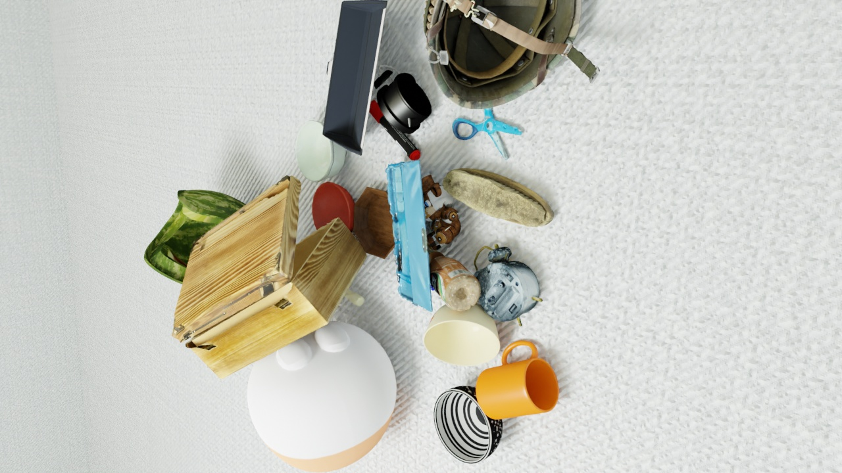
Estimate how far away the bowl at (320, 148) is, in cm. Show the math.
Edges: (317, 121), (317, 182)
Real size parallel to the image plane ≈ 11.7 cm
Apparent size = 182 − 121 = 61 px
Focal length ≈ 600 px
Depth = focal length × real size / apparent size = 600 × 11.7 / 61 = 115.1 cm
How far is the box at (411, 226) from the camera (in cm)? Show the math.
Edges: (402, 162), (415, 305)
Real size parallel to the image plane ≈ 22.9 cm
Apparent size = √((415 − 402)² + (305 − 162)²) = 144 px
Depth = focal length × real size / apparent size = 600 × 22.9 / 144 = 95.4 cm
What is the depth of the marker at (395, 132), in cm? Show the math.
Edges: (370, 104), (418, 159)
Real size parallel to the image plane ≈ 12.8 cm
Apparent size = √((418 − 370)² + (159 − 104)²) = 73 px
Depth = focal length × real size / apparent size = 600 × 12.8 / 73 = 105.2 cm
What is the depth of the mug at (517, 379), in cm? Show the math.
Edges: (475, 387), (558, 387)
Real size parallel to the image plane ≈ 12.5 cm
Apparent size = 558 − 475 = 83 px
Depth = focal length × real size / apparent size = 600 × 12.5 / 83 = 90.4 cm
